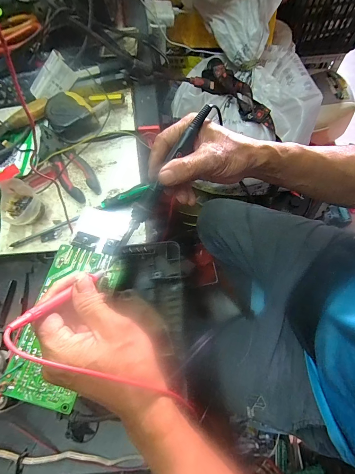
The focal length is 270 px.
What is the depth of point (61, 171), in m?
0.43
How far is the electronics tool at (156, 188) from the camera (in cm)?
31.4
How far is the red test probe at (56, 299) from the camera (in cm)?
26.5
